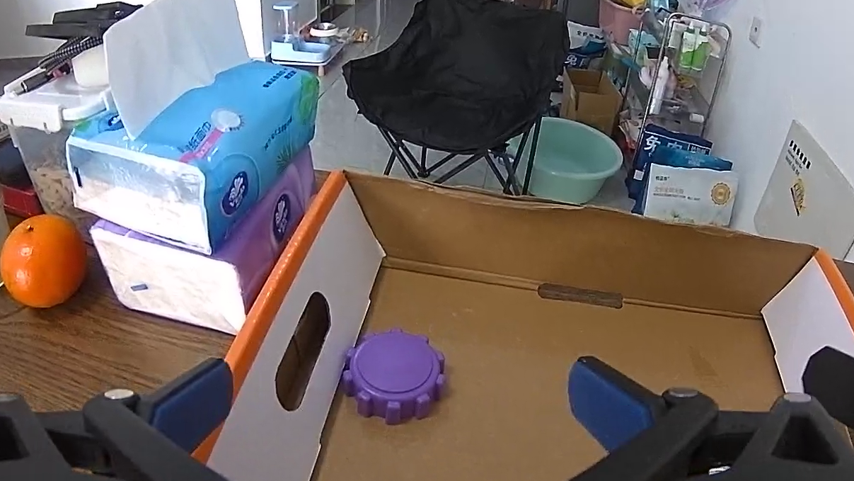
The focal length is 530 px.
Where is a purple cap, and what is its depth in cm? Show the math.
Position in the image: (397, 375)
Opposite edges: (348, 364), (443, 389)
Apparent size = √((443 - 348)² + (389 - 364)²) = 98 px
True size ≈ 5.0 cm
Depth = focal length × true size / apparent size = 530 × 5.0 / 98 = 27.0 cm
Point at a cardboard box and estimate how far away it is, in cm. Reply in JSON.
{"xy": [582, 255], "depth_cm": 31.4}
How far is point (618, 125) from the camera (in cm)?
191.6
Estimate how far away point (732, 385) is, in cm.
27.3
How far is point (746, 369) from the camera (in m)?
0.282
